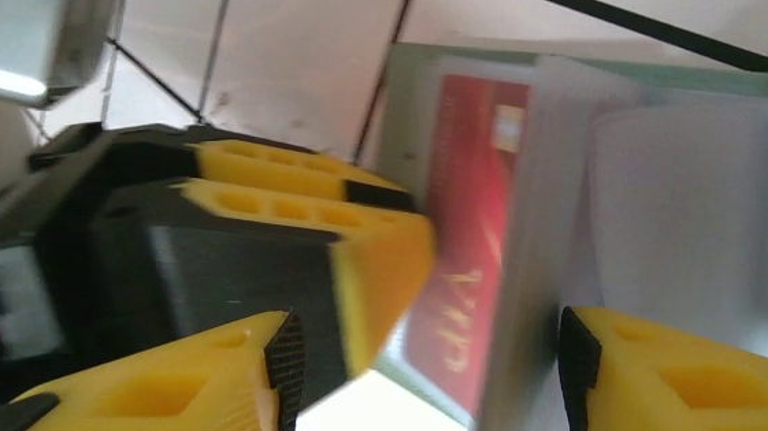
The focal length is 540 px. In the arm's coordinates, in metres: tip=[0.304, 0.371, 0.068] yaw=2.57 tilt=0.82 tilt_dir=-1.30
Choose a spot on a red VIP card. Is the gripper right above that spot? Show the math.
Red VIP card: pixel (481, 111)
Going straight down, the gripper lands at: (568, 279)
Error right in the picture ≈ -0.015 m
Error up in the picture ≈ 0.042 m
Picture right, in the arm's axes = (cos(yaw), sin(yaw)) = (cos(2.57), sin(2.57)) = (-0.841, 0.541)
Picture up, in the arm's axes = (-sin(yaw), cos(yaw)) = (-0.541, -0.841)
Move = error right × picture right + error up × picture up = -0.015 × (-0.841, 0.541) + 0.042 × (-0.541, -0.841) = (-0.010, -0.043) m
New position = tip + move = (0.304, 0.371) + (-0.010, -0.043) = (0.294, 0.328) m
Distance to move = √((-0.010)² + (-0.043)²) = 0.044 m
Lined up (within 0.02 m)? 0.044 ≥ 0.02, so no
